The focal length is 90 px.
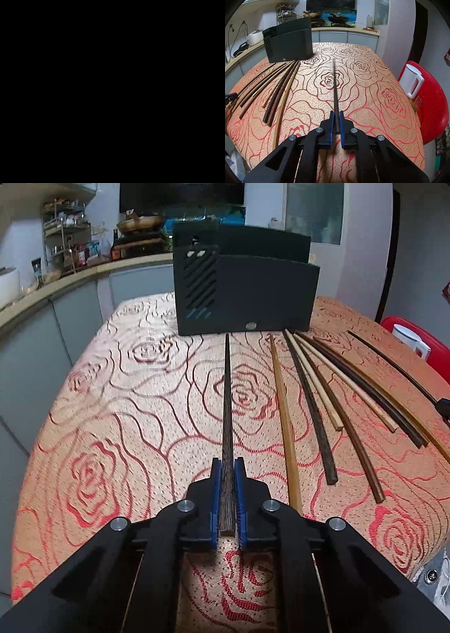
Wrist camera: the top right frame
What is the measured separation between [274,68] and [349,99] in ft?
0.947

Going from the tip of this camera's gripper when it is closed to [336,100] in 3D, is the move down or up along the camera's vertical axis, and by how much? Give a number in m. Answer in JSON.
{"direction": "up", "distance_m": 0.022}

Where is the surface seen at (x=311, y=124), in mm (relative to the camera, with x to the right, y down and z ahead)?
(-38, 47, 119)

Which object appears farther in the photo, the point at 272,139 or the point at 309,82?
the point at 309,82

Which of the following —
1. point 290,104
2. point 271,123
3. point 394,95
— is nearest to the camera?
point 271,123

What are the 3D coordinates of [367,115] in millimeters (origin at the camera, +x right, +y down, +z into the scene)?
(50, 37, 132)

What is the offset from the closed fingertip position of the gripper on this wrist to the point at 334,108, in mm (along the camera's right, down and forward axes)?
(-4, -10, 11)

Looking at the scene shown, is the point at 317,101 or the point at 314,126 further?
the point at 317,101

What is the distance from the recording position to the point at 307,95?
15.9 centimetres

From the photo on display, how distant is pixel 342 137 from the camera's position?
0.242ft

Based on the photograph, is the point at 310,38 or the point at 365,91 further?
the point at 310,38

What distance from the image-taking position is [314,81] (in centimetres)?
19.3

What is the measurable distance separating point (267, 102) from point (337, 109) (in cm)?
15.1

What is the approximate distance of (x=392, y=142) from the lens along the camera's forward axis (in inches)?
3.74

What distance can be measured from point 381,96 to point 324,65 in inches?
7.09

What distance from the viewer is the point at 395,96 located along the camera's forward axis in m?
0.165

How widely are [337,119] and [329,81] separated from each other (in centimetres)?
9.4

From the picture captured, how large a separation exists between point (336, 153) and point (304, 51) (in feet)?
0.987

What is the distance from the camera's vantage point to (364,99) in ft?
0.518

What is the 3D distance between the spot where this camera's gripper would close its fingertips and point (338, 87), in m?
0.070

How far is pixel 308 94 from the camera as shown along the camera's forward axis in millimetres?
163

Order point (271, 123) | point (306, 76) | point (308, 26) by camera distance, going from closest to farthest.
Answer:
1. point (271, 123)
2. point (306, 76)
3. point (308, 26)

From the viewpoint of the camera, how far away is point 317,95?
0.526 ft

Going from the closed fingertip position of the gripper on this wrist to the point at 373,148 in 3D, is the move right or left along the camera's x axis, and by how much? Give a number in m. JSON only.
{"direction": "right", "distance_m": 0.033}

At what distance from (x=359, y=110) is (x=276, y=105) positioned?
0.155 m

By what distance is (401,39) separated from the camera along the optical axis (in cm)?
55.2

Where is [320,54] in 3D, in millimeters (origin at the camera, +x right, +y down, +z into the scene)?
(-66, -151, 321)
